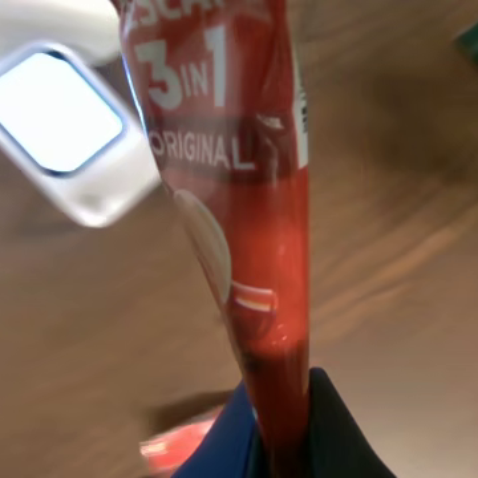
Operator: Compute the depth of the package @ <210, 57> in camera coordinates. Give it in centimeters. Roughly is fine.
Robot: 5 cm.
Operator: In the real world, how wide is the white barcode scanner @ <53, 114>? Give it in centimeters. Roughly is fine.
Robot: 9 cm.
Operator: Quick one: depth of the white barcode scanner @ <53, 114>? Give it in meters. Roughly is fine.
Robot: 0.33 m.
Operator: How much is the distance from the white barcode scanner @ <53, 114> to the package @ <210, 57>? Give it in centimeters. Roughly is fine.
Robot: 33 cm.
